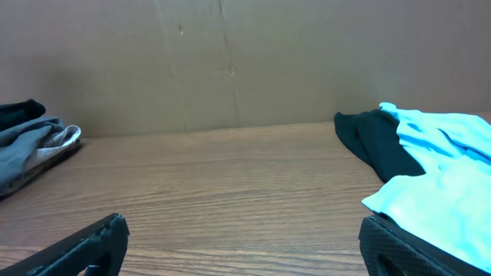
- How far laterally do the gripper fingers have to travel to be aligned with the light-blue garment at pixel <435, 202>?
- 232 millimeters to the right
- Is the light-blue garment at pixel <435, 202> beyond where the jaws end up after a 86 millimeters advance along their pointing direction? Answer yes or no.
- yes
- my fingertips and the black cloth at pixel <365, 129>, less than 1000 millimeters apart? Answer yes or no.
- yes
